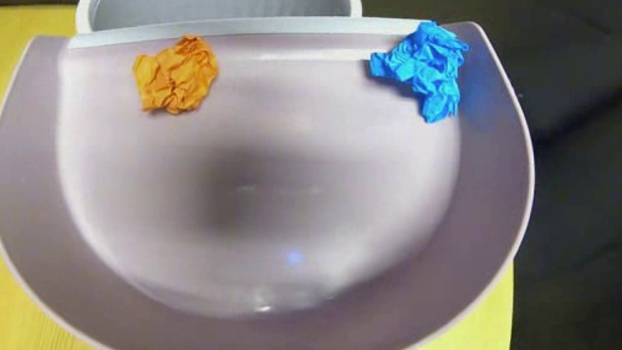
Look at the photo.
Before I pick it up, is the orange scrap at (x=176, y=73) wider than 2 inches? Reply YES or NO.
NO.
